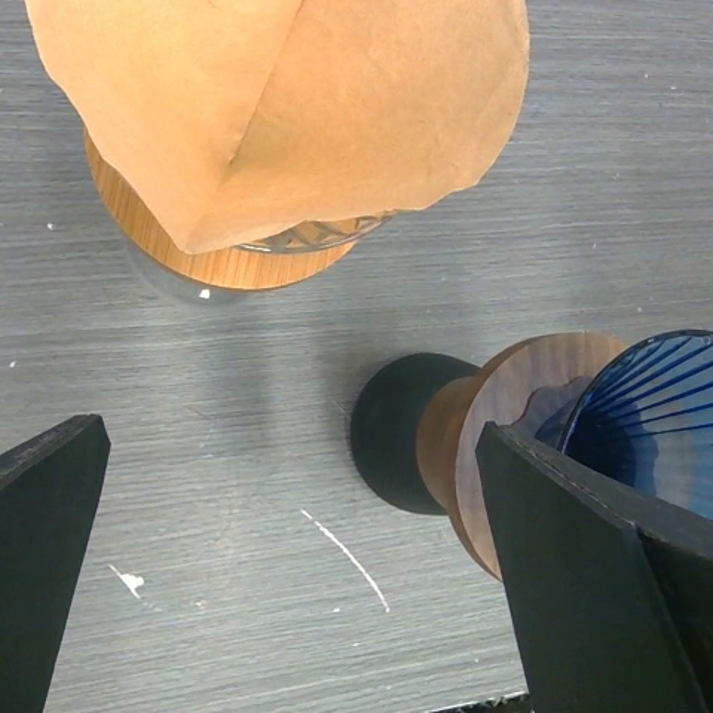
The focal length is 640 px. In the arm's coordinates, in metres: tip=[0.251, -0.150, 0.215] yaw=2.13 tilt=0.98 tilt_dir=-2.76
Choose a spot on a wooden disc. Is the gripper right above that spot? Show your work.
Wooden disc: pixel (230, 268)
Spot straight below the gripper: (201, 424)
Gap right in the picture ~ -0.005 m, ignoring height (the point only appears right of the landing spot because of the viewpoint)
Gap up in the picture ~ 0.052 m
Picture right, in the arm's axes = (cos(yaw), sin(yaw)) = (cos(2.13), sin(2.13)) = (-0.531, 0.848)
Picture up, in the arm's axes = (-sin(yaw), cos(yaw)) = (-0.848, -0.531)
Move = gap right * picture right + gap up * picture up = -0.005 * (-0.531, 0.848) + 0.052 * (-0.848, -0.531) = (-0.041, -0.032) m
Target = tip + move = (0.251, -0.150) + (-0.041, -0.032) = (0.210, -0.182) m
Distance to move = sqrt((-0.041)**2 + (-0.032)**2) = 0.052 m
Lined up (within 0.02 m)? 0.052 >= 0.02, so no
